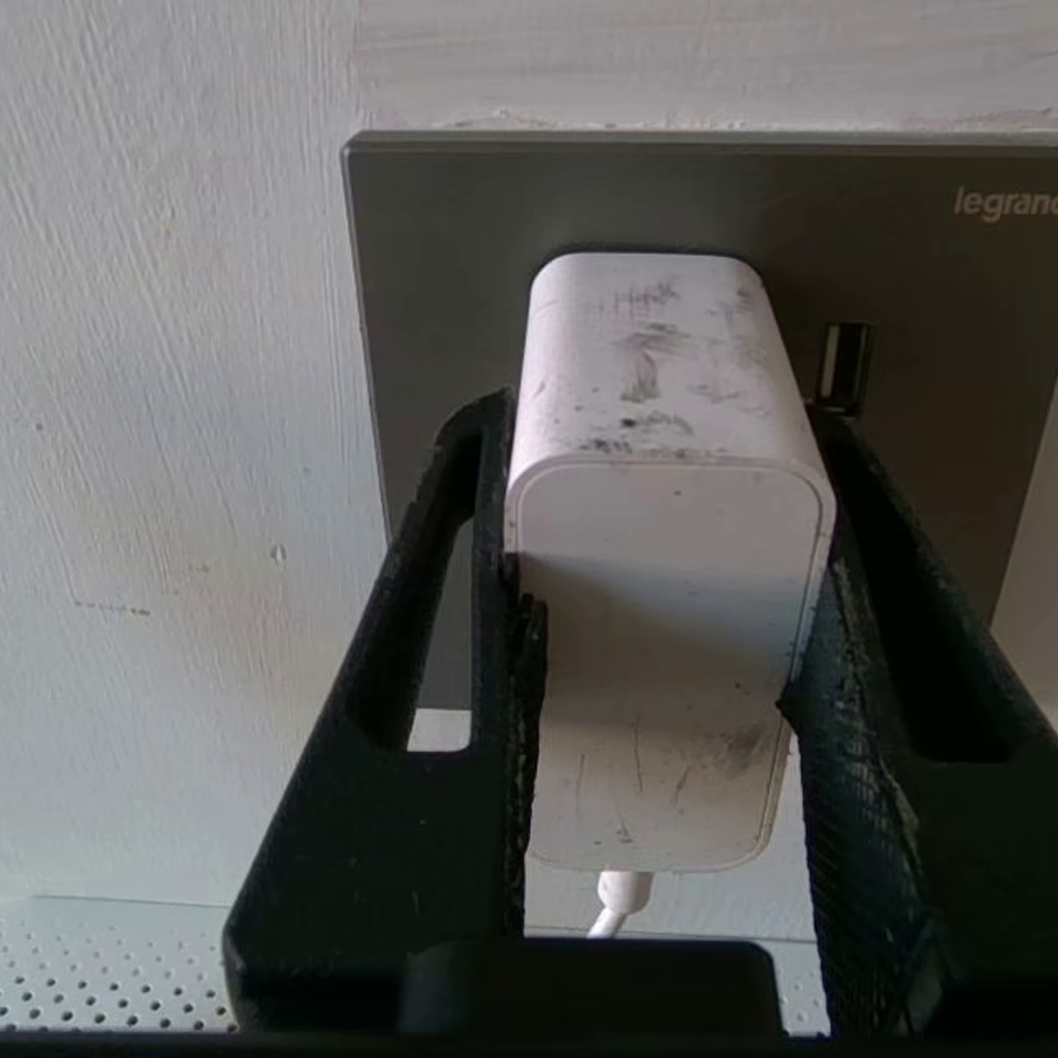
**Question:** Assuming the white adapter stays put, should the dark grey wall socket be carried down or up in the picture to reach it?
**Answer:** Down

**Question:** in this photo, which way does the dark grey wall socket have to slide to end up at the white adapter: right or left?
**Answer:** Left

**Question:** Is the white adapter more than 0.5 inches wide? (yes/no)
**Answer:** Yes

